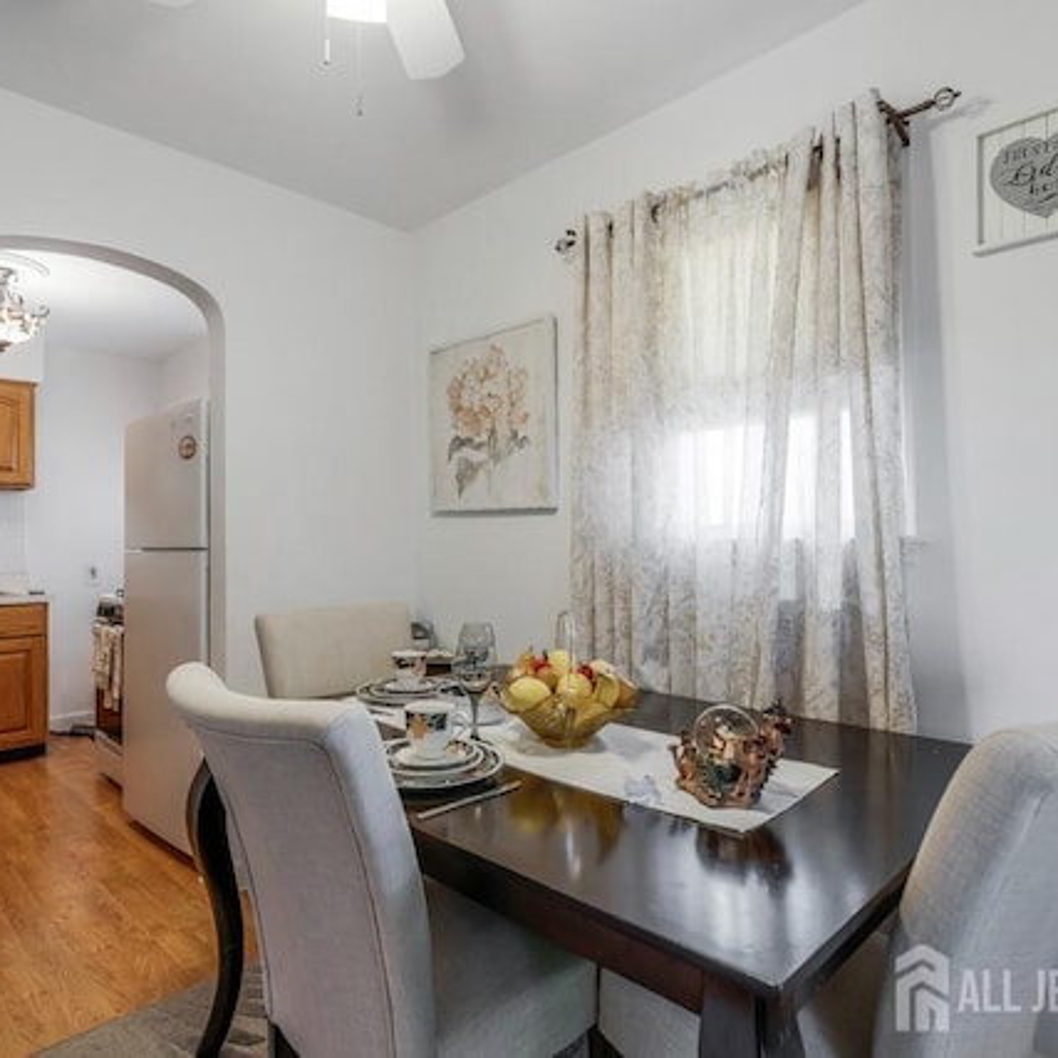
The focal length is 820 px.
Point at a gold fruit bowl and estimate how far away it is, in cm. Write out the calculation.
Location: (571, 709)
Edge pixels: (511, 712), (638, 699)
Size in pixels = √((638 - 511)² + (712 - 699)²) = 128 px
Real size ≈ 28.1 cm
Depth = focal length × real size / size in pixels = 820 × 28.1 / 128 = 180.0 cm
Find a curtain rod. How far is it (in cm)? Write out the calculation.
Location: (890, 117)
Edge pixels: (553, 246), (955, 97)
Size in pixels = √((955 - 553)² + (246 - 97)²) = 429 px
Real size ≈ 108.2 cm
Depth = focal length × real size / size in pixels = 820 × 108.2 / 429 = 206.8 cm
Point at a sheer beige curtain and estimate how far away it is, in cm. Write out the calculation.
Location: (749, 432)
Edge pixels: (744, 699), (759, 154)
Size in pixels = √((759 - 744)² + (699 - 154)²) = 545 px
Real size ≈ 155.4 cm
Depth = focal length × real size / size in pixels = 820 × 155.4 / 545 = 233.8 cm
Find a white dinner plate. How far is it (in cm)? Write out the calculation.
Location: (449, 774)
Edge pixels: (392, 781), (501, 761)
Size in pixels = √((501 - 392)² + (781 - 761)²) = 111 px
Real size ≈ 22.0 cm
Depth = focal length × real size / size in pixels = 820 × 22.0 / 111 = 162.5 cm
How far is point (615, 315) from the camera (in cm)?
265.4
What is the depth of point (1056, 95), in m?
1.912
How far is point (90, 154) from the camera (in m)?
2.734
